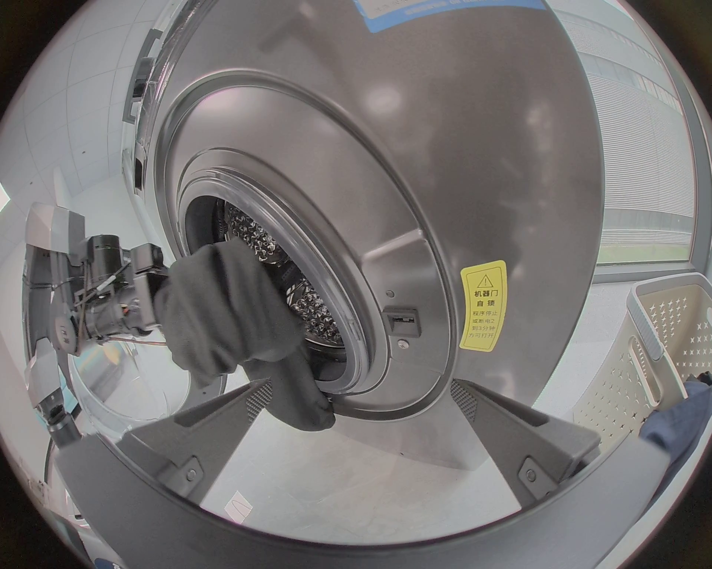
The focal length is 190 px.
Query: I want to know how far the yellow sticker at (483, 304) is from the camera. In mm, please. Answer in a sentence.
Result: The distance between the lens and the yellow sticker at (483, 304) is 79 millimetres.
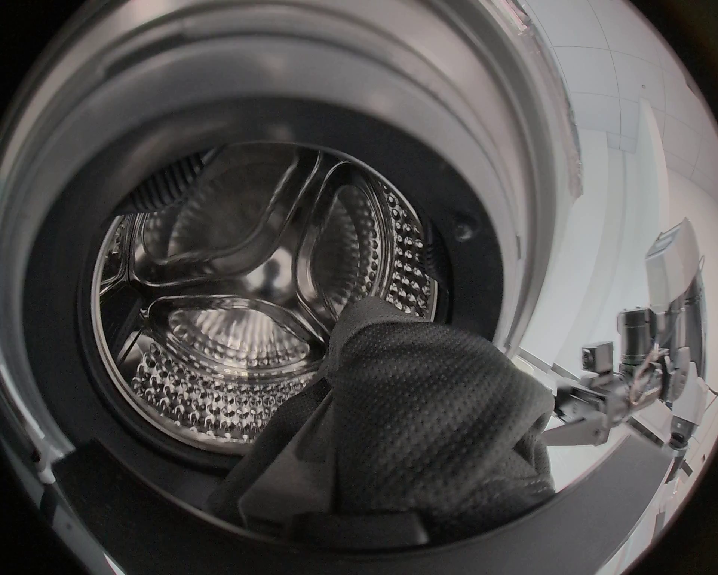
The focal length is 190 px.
Query: I want to know how far the shiny steel drum at (223, 300) is from the camera. In mm, please. Answer in a sentence.
Result: The distance between the lens and the shiny steel drum at (223, 300) is 291 millimetres.
